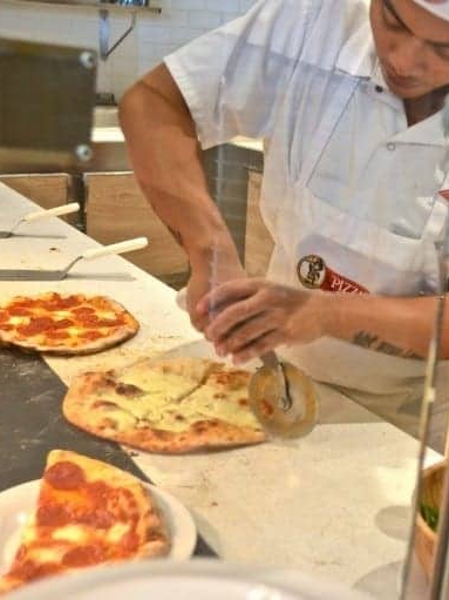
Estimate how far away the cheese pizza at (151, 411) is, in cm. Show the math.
Opposite edges: (63, 415), (248, 398)
True size ≈ 23.4 cm
Size in the image = √((248 - 63)² + (415 - 398)²) = 186 px
Focal length ≈ 820 px
Distance = focal length × true size / size in the image = 820 × 23.4 / 186 = 103.2 cm
